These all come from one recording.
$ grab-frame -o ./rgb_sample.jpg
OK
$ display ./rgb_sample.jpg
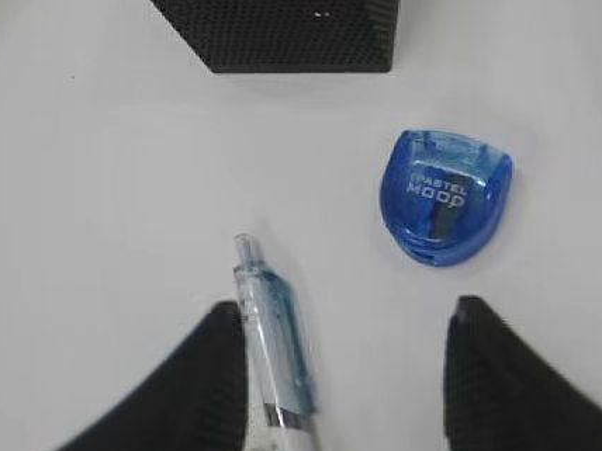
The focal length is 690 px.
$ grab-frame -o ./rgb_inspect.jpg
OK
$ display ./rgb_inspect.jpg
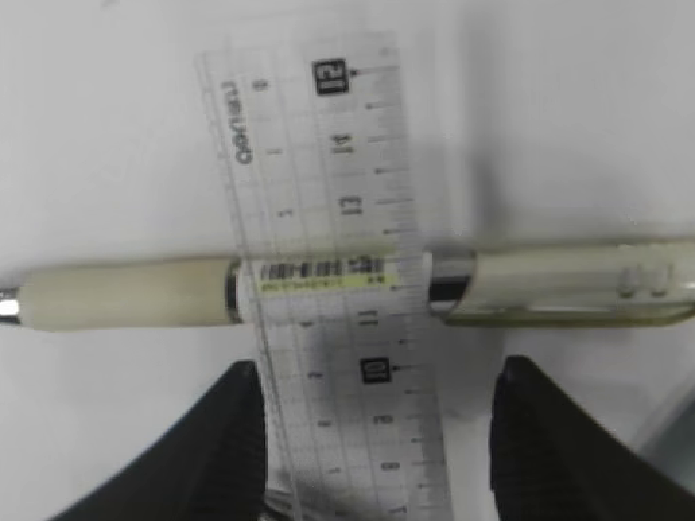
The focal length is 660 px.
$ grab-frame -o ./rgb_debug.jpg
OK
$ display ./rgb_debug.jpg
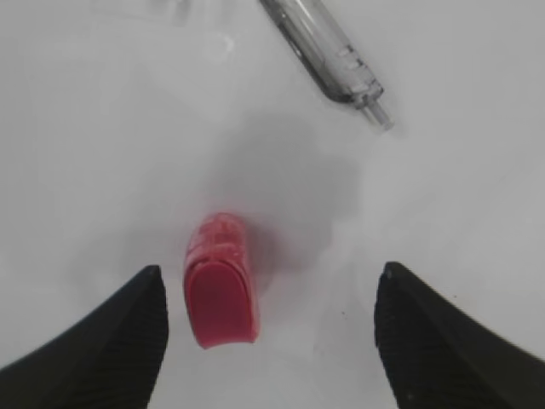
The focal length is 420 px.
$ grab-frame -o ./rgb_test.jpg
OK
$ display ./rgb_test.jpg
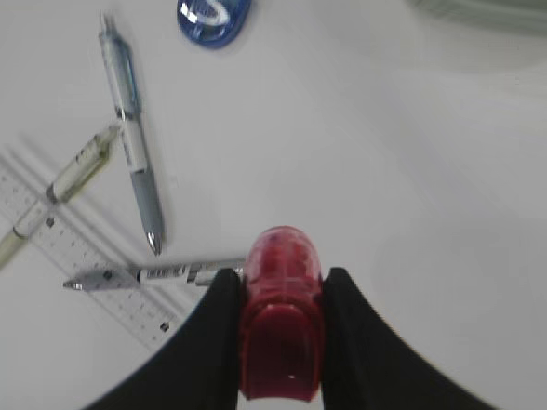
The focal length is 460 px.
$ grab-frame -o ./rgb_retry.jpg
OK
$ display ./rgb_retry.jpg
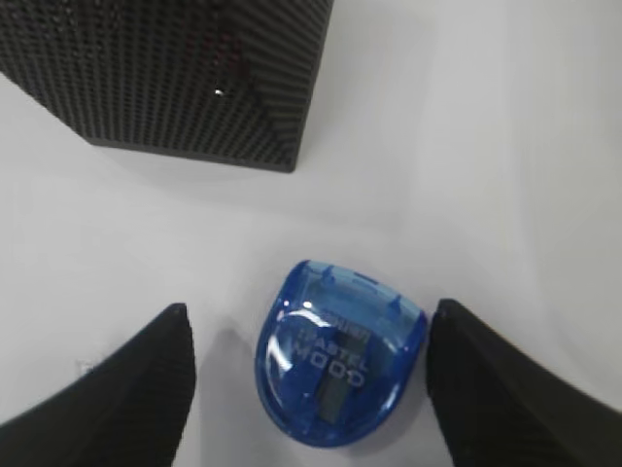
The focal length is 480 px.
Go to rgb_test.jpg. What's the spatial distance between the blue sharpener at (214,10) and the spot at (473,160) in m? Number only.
0.18
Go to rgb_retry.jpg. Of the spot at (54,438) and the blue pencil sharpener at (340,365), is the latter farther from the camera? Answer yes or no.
yes
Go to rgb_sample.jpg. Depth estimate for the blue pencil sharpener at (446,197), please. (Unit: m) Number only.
0.21
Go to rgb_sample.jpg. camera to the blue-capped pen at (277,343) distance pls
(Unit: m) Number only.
0.22
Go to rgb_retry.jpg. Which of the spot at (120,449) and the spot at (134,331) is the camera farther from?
spot at (134,331)
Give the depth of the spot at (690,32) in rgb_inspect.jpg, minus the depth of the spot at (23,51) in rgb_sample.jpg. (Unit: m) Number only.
-0.20
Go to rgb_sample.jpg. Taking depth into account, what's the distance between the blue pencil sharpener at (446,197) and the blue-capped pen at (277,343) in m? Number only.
0.07
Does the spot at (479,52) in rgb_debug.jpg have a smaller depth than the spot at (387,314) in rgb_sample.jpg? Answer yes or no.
yes
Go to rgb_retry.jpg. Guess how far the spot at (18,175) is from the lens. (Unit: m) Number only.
0.16
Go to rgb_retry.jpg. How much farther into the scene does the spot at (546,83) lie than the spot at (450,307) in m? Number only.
0.03
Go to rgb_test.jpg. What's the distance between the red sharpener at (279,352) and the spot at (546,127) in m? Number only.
0.24
